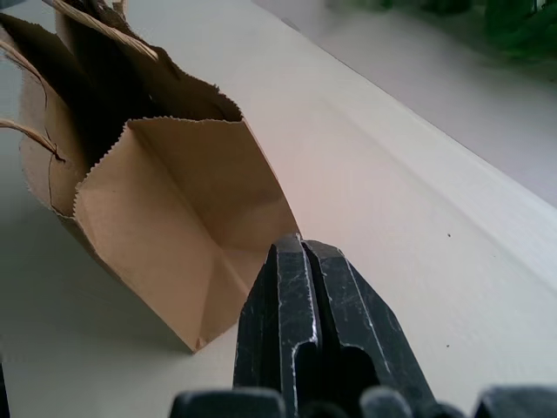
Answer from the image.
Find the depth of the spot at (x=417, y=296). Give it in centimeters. It's roughly 21.1 centimeters from the lens.
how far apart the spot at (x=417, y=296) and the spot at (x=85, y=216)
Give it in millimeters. 189 millimeters
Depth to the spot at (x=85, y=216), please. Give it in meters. Its depth is about 0.110 meters.
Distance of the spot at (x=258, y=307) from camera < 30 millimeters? Nope.
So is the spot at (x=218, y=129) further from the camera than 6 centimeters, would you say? Yep.
